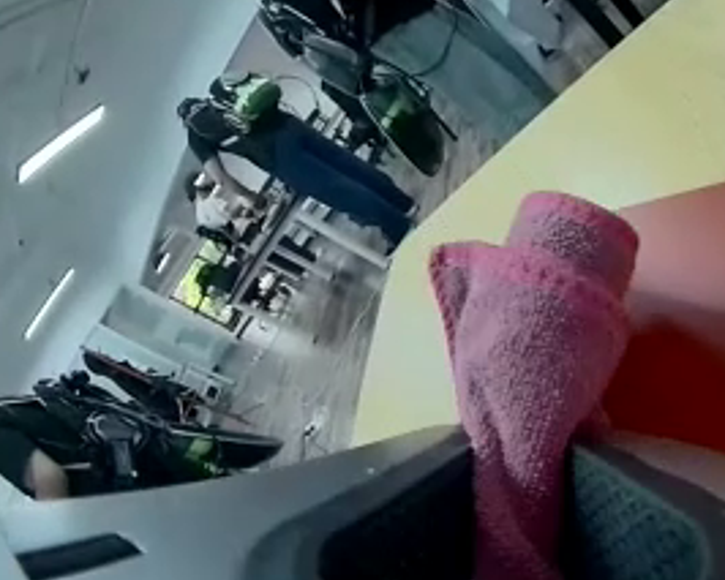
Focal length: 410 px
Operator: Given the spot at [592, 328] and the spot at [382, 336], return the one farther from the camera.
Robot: spot at [382, 336]
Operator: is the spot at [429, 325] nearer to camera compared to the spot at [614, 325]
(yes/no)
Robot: no
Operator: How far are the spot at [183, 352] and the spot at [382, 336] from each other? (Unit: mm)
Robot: 6398
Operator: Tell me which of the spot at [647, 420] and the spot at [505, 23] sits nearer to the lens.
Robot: spot at [647, 420]
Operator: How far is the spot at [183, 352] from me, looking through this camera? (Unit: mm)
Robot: 6226
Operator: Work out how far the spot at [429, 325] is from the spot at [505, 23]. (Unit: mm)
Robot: 1291
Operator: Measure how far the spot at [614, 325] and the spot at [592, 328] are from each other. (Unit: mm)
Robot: 7
